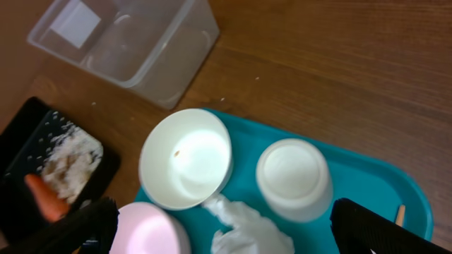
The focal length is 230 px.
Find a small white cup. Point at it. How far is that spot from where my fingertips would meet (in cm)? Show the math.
Where the fingertips would meet: pixel (223, 210), depth ≈ 9.5 cm
Small white cup: pixel (292, 172), depth ≈ 18.5 cm
Forward = object depth − fingertip depth = 18.5 − 9.5 = 9.0 cm
Right of the fingertips ≈ 5.6 cm
Down from the fingertips ≈ 0.3 cm
Total distance = √(forward² + right² + down²) = √(9.0² + 5.6² + 0.3²) = 10.6 cm
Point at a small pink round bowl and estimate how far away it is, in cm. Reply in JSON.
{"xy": [151, 233], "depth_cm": 29.2}
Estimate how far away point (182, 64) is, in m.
0.332
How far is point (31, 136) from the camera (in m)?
0.460
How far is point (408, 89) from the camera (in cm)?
25.9
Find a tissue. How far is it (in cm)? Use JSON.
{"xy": [255, 237], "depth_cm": 21.1}
